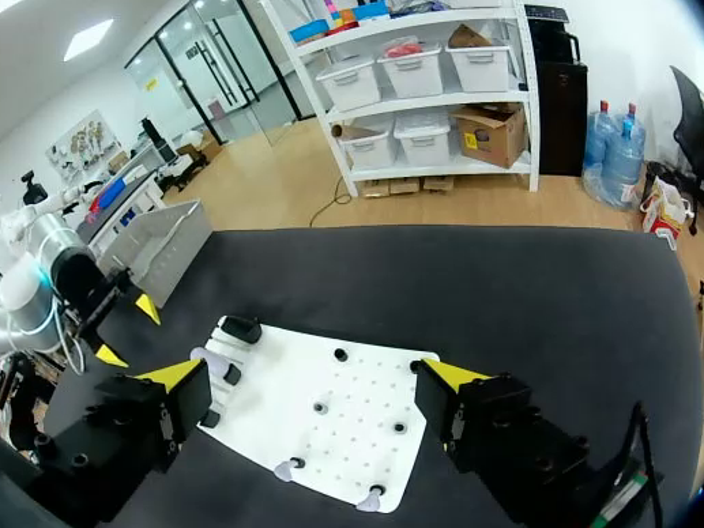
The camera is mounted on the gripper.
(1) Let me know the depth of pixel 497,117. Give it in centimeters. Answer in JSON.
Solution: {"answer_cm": 119.5}
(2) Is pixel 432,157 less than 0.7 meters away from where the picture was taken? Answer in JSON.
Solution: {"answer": false}
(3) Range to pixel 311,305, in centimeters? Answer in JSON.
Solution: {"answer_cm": 35.9}
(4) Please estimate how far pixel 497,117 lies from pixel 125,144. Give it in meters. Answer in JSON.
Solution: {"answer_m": 4.724}
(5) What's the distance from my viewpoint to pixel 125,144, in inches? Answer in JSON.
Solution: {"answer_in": 122.9}
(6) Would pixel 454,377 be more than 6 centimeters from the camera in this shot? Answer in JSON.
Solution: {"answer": true}
